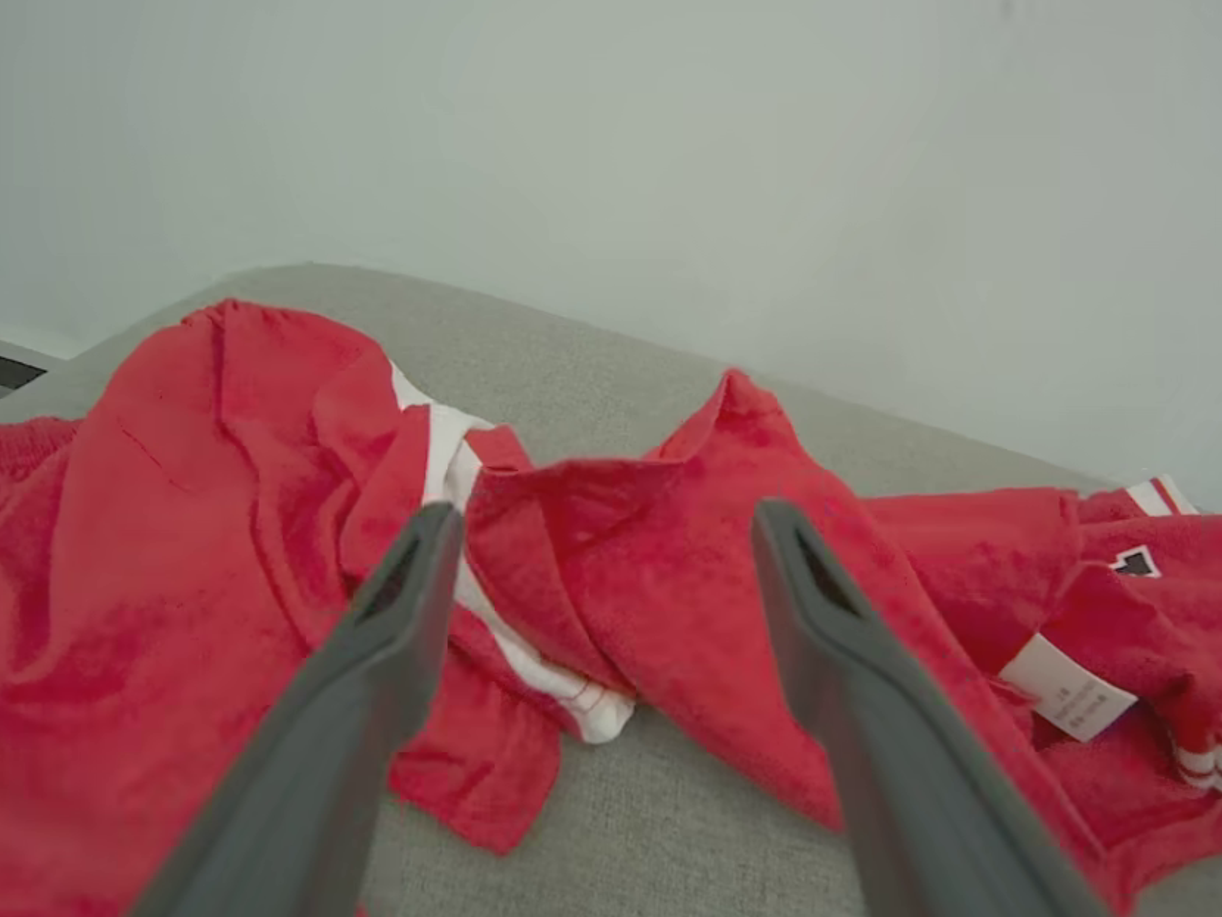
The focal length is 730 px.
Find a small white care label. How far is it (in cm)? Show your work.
Location: (1082, 704)
Opposite edges: (1014, 658), (1111, 721)
Size in pixels = √((1111 - 1014)² + (721 - 658)²) = 116 px
Real size ≈ 3.2 cm
Distance = focal length × real size / size in pixels = 730 × 3.2 / 116 = 20.1 cm
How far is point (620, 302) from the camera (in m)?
0.63
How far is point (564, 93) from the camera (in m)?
0.55
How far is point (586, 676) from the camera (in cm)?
19.5
